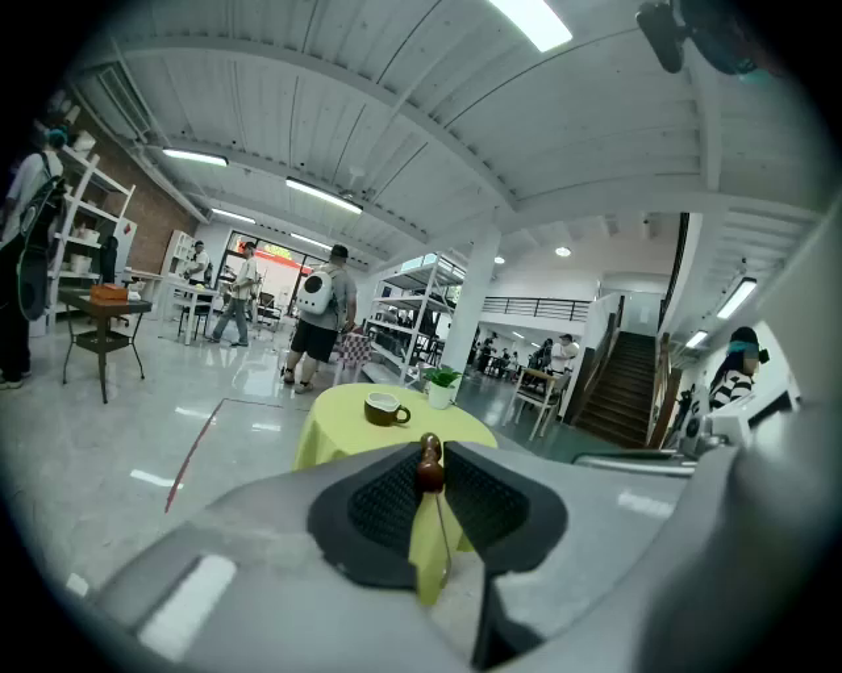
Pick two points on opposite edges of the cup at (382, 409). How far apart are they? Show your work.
Physical size ≈ 11.3 cm
Edges: (365, 409), (407, 409)
Size in the image = 407 - 365 = 42 px
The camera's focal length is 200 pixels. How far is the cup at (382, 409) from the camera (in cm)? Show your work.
Depth = focal length · physical size / size in the image = 200 · 11.3 / 42 = 53.8 cm
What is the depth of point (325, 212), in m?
3.17
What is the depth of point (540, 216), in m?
1.66
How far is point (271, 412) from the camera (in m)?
1.35
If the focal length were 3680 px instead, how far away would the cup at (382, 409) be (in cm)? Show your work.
Depth = focal length · physical size / size in the image = 3680 · 11.3 / 42 = 990.1 cm
